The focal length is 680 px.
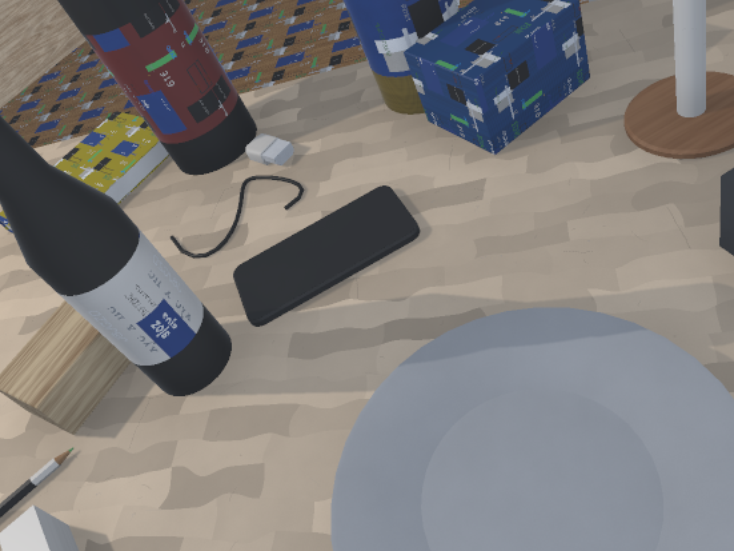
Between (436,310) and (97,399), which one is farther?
(97,399)

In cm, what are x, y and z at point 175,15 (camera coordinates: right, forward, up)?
(-15.9, 56.1, 21.6)

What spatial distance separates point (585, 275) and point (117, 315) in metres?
0.29

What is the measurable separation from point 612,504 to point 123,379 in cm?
35.1

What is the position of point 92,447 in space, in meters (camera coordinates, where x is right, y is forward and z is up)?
(-0.189, 0.474, -0.118)

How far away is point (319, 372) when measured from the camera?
1.460 feet

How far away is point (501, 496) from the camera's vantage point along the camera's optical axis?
0.35m

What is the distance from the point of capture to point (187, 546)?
397mm

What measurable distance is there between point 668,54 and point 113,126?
558 millimetres

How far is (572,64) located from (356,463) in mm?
347

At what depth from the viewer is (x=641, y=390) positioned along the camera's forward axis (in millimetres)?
348

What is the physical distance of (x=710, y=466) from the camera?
311 mm

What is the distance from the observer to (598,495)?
1.079ft

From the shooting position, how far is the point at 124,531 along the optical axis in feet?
1.38

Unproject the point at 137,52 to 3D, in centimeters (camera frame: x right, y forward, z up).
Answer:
(-18.8, 55.6, 18.3)

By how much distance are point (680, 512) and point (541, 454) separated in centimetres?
7.0

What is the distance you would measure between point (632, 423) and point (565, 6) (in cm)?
31.1

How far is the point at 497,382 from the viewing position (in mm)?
385

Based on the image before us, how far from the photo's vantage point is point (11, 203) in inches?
14.18
